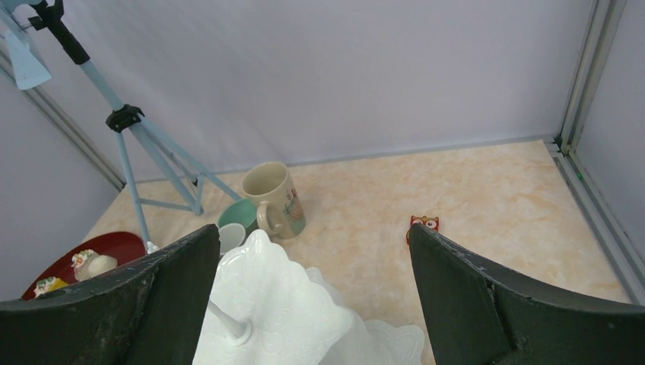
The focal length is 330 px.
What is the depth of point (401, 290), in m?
0.527
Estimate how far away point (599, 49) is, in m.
0.557
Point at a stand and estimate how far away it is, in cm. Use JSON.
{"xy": [126, 118], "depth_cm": 56.8}
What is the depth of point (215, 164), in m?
0.925
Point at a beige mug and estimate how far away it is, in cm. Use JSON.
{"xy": [258, 184], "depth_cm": 63.4}
